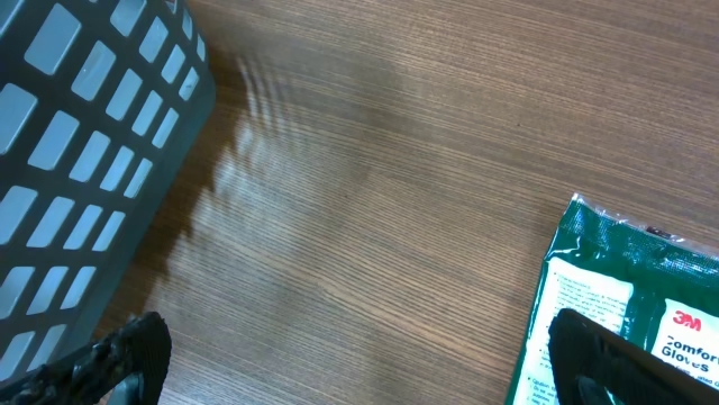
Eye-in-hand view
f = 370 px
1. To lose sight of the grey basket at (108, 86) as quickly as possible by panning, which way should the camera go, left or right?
Right
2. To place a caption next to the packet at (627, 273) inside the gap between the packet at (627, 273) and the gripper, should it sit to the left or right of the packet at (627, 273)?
Left
